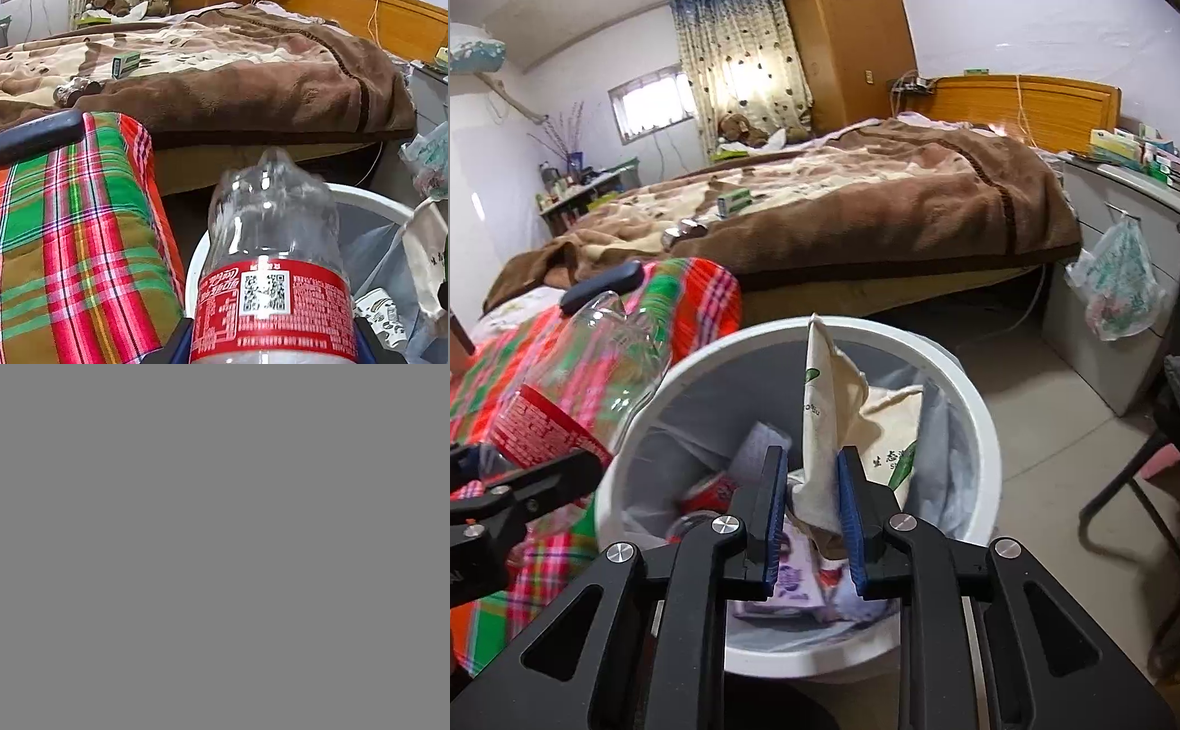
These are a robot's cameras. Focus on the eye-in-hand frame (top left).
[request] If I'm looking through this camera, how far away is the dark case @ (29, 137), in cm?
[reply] 32.6 centimeters
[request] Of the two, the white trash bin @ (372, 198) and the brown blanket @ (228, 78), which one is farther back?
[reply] the brown blanket
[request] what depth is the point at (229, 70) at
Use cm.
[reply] 70.2 centimeters
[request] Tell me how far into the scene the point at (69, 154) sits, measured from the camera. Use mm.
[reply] 322 millimeters
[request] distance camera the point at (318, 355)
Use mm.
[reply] 70 millimeters
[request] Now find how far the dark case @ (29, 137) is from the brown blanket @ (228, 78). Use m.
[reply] 0.465 meters
